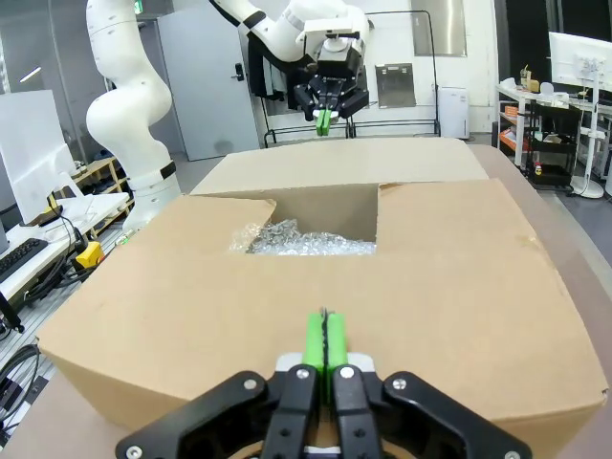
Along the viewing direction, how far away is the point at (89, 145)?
It's roughly 108.8in from the lens.

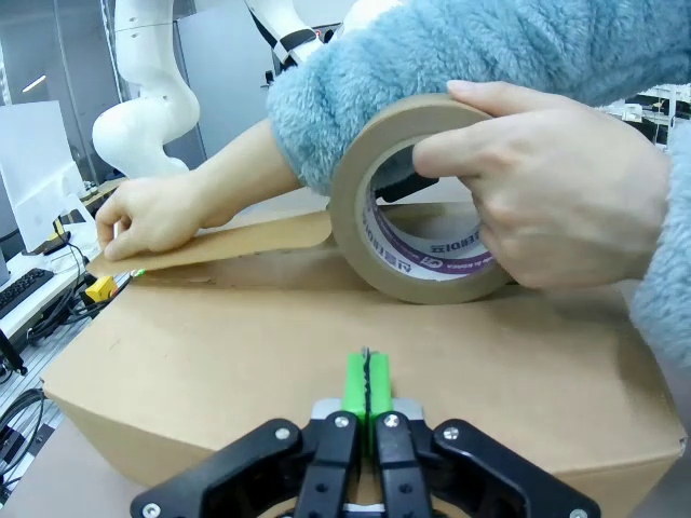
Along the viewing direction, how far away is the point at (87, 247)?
It's roughly 35.7in from the lens.

